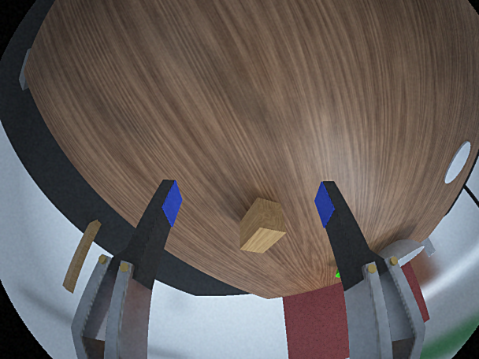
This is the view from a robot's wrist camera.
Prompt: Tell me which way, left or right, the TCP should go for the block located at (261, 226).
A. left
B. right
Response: B. right

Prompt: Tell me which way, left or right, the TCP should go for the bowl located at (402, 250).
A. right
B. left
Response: A. right

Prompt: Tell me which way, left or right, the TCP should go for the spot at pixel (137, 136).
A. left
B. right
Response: A. left

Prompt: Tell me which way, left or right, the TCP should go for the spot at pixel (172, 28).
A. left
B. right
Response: A. left

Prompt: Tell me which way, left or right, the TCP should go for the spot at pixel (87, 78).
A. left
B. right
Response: A. left

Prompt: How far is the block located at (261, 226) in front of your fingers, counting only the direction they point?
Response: 0.6 cm

